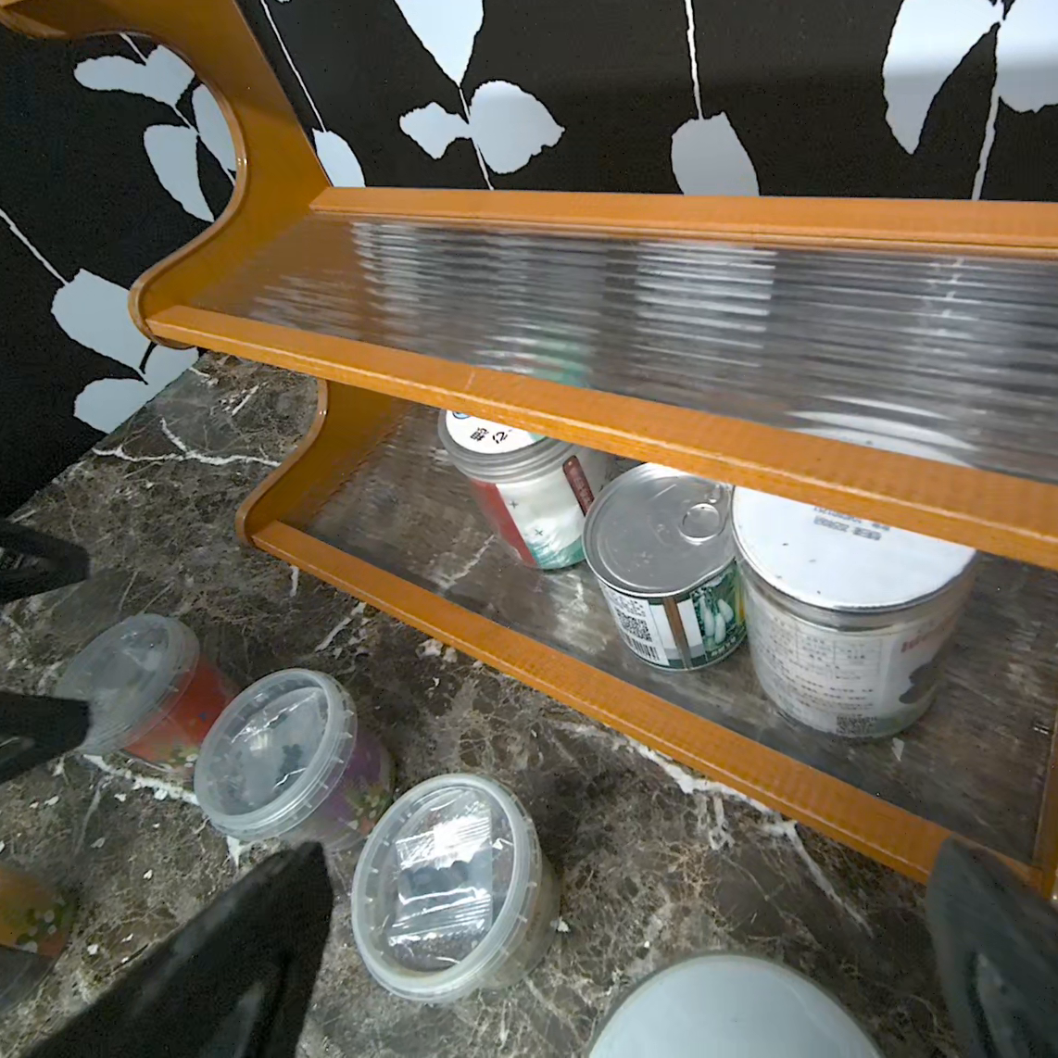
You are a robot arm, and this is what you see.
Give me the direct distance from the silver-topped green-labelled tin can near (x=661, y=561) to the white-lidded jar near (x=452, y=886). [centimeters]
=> ~14 cm
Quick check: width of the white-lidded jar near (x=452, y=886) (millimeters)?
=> ~73 mm
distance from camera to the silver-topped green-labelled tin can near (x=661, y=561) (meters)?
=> ~0.27 m
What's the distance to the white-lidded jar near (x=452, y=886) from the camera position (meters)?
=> ~0.23 m
